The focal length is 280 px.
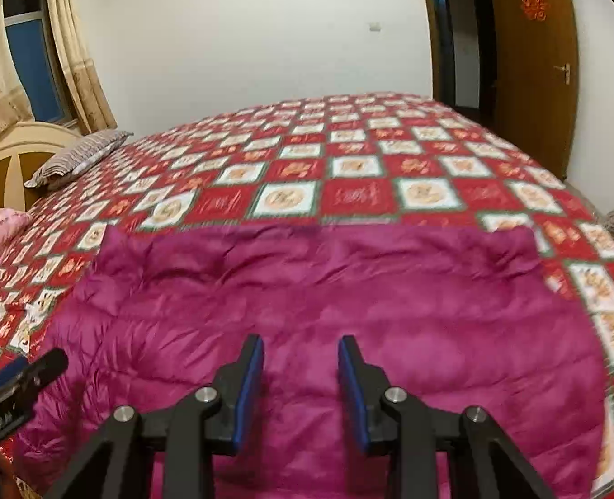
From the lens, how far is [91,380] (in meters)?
0.138

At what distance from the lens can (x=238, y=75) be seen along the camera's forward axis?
5.026ft

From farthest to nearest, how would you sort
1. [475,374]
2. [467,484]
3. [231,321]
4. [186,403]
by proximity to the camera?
[231,321] → [475,374] → [186,403] → [467,484]

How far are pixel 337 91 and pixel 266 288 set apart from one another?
184.4 centimetres

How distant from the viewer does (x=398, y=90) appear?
66.25 inches

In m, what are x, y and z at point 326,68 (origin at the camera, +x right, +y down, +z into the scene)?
(0.136, -1.205, 1.563)

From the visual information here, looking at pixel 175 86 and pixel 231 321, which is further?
pixel 175 86

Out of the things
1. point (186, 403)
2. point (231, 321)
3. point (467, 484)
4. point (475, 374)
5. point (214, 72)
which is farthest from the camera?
point (214, 72)

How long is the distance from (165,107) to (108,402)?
1.984m

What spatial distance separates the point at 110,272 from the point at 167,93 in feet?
6.069

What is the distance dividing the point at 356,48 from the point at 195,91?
3.622ft

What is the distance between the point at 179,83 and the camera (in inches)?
58.52

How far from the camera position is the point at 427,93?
1.698 meters

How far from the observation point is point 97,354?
15.5cm

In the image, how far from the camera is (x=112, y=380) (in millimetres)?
140

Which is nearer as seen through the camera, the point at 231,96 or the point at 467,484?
the point at 467,484

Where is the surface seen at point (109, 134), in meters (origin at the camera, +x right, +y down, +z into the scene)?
(-1.021, -0.630, 1.102)

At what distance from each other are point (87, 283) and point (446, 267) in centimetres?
32.4

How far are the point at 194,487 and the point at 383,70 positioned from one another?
6.861ft

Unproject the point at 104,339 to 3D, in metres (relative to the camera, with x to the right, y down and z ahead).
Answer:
(-0.156, 0.066, 0.165)

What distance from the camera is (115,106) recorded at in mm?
1435

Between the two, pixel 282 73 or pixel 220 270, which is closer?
pixel 220 270

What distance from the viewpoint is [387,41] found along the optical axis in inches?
57.87
